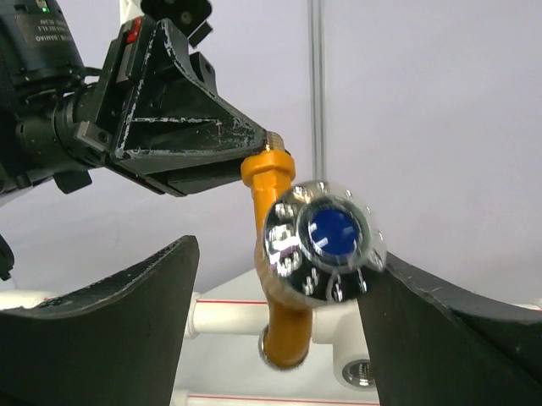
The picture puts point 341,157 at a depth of 916 mm.
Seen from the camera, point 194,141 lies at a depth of 191 mm.
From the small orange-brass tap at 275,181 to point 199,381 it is 603 mm.
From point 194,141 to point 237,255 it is 774 mm.
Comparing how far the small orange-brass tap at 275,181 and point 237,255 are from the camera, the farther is point 237,255.
